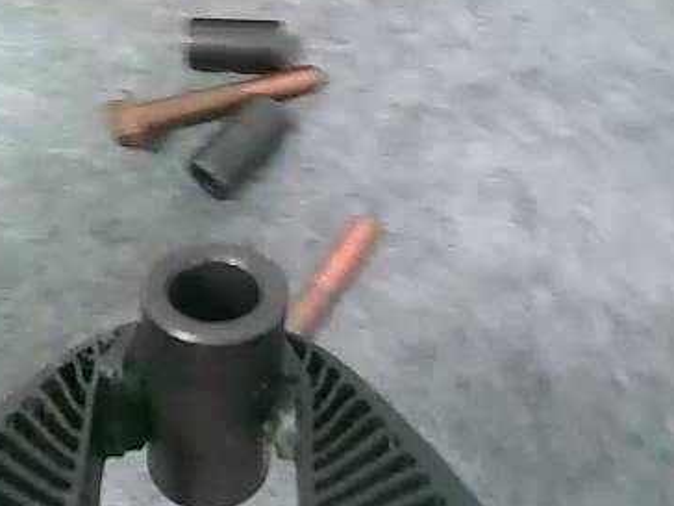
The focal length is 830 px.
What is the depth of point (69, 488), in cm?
9.3
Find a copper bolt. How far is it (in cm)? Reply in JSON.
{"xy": [139, 121], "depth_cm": 27.6}
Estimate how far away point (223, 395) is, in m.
0.105
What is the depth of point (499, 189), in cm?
27.9
